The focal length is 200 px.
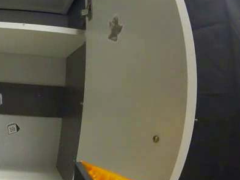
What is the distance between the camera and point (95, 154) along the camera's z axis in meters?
0.310

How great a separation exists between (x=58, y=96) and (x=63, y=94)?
18 mm

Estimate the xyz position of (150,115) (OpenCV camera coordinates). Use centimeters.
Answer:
(3.5, 3.0, 21.1)

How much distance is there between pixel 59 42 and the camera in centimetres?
44.5

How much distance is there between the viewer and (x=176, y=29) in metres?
0.181

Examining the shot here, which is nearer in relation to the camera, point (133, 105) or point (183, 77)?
point (183, 77)

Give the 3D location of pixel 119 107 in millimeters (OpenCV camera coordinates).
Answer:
(0, 27, 269)

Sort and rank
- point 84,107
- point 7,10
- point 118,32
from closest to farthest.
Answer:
point 118,32 → point 84,107 → point 7,10

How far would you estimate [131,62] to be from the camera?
250mm

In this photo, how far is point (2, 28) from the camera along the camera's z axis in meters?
0.323

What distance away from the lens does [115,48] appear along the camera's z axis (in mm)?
287

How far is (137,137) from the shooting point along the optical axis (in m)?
0.225

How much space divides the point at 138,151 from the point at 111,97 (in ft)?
0.348

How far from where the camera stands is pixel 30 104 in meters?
0.545

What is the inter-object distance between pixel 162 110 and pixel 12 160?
1.772 ft

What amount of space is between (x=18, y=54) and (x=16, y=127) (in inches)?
10.43

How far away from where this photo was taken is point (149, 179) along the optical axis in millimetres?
190

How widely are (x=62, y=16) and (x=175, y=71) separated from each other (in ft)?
1.830

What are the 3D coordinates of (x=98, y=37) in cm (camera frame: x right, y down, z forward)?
(-3.4, -10.6, 34.0)

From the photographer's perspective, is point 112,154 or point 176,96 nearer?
point 176,96

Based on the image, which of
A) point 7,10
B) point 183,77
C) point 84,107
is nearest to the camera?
point 183,77

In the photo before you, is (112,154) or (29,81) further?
(29,81)

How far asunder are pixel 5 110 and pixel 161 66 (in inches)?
19.56
